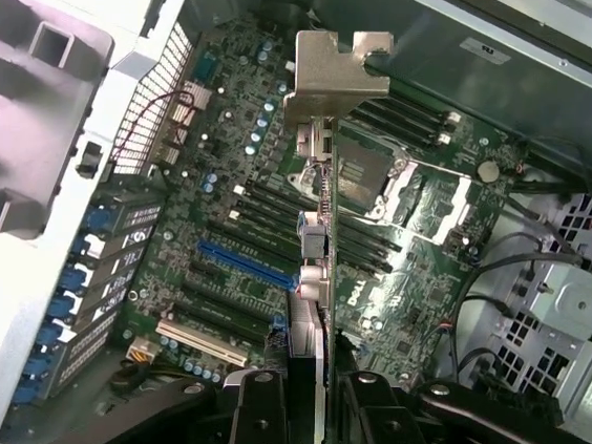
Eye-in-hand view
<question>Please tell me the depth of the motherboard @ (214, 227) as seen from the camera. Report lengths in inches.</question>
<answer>It's 14.6 inches away.</answer>
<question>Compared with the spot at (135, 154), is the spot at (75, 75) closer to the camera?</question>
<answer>no</answer>
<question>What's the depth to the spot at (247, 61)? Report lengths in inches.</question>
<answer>Approximately 14.2 inches.</answer>
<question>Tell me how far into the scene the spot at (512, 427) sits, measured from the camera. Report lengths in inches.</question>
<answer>About 3.4 inches.</answer>
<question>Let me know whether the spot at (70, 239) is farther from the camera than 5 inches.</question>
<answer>yes</answer>
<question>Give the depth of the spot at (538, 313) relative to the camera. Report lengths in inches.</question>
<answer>I'd say 12.2 inches.</answer>
